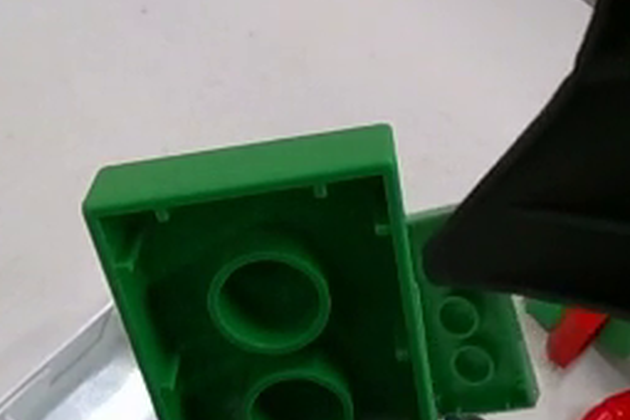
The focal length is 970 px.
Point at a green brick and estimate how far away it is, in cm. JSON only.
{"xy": [255, 263], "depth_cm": 10.9}
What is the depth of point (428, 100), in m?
0.570
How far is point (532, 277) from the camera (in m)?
0.254
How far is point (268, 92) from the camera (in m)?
0.527
